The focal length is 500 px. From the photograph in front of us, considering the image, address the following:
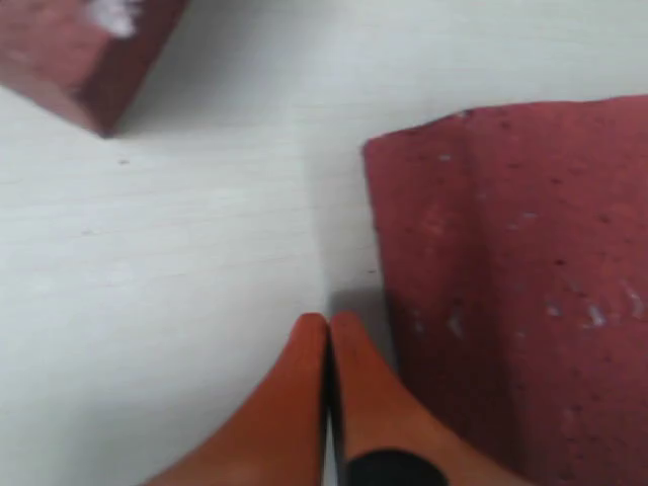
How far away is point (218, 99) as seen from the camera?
0.431 feet

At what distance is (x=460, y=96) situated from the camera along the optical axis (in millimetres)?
158

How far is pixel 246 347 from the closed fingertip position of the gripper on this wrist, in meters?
0.026

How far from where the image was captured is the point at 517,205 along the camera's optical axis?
0.328ft

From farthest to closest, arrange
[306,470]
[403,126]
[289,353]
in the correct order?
[403,126]
[289,353]
[306,470]

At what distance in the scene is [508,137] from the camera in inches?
3.97

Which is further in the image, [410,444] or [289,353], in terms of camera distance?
[289,353]

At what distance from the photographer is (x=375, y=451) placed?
6.5 cm

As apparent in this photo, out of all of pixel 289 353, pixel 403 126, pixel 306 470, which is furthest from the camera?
pixel 403 126

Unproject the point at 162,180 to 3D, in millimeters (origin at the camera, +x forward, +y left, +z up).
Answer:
(126, 40, 10)

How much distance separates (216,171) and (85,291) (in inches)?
1.68

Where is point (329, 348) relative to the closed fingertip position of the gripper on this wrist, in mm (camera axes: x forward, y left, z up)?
(-20, 0, 6)

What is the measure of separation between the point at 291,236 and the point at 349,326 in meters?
0.039

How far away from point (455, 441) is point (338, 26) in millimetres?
116

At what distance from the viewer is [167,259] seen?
0.127m

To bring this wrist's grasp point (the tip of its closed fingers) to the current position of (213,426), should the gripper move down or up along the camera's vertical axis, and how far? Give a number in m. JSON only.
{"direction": "down", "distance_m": 0.021}

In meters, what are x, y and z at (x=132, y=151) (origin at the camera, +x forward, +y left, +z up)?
(0.124, 0.047, 0.017)

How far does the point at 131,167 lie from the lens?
12.4 cm

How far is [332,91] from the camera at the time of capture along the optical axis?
0.468ft

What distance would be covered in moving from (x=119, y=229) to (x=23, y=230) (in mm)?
20

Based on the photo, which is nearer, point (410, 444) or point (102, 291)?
point (410, 444)

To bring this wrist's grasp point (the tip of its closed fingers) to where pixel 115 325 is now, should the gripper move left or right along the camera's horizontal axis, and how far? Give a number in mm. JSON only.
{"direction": "left", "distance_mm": 52}

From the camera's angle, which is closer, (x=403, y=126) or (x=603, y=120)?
(x=603, y=120)

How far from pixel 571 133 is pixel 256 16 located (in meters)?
0.085

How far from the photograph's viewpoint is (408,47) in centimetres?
15.2

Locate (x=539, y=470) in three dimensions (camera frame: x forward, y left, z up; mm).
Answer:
(95, -41, -47)

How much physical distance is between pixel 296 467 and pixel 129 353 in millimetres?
77
